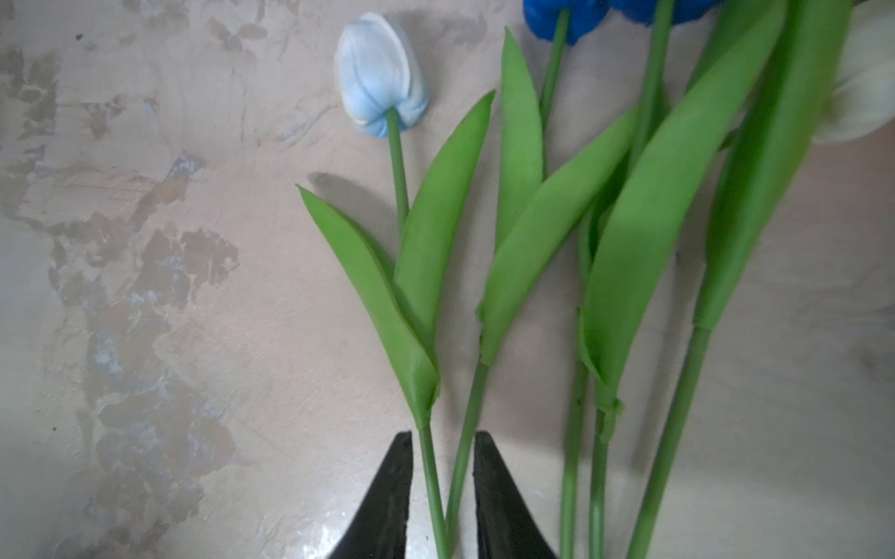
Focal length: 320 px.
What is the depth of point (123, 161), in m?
0.181
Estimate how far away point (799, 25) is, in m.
0.079
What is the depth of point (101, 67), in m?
0.194
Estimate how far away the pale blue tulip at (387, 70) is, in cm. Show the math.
True span ≈ 3.6 cm
Edges: (338, 89), (417, 59)
Span in the image = √((417 - 338)² + (89 - 59)²) = 85 px
Distance = focal length × true span / span in the image = 320 × 3.6 / 85 = 13.6 cm
